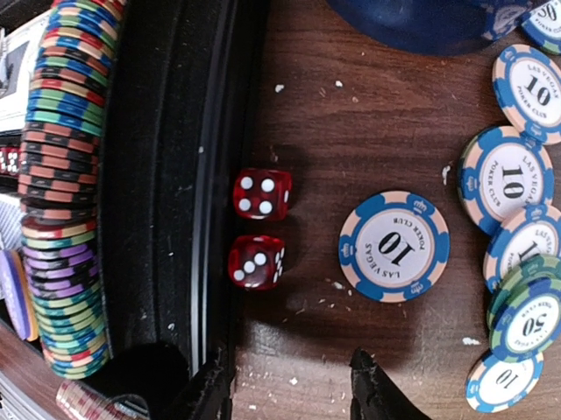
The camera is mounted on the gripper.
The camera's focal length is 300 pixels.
In a left-right flipped copy of this picture, which side would the dice at pixel (256, 255) be on relative to the dark blue cup, left or right? Answer: right
Which way would you flick the dark blue cup, left or right from the camera's view, to shrink its gap to the dice at pixel (256, 255)? Answer: left
Rejecting the object shown higher in the frame, which of the dark blue cup or the dice at pixel (256, 255) would be chosen? Answer: the dice
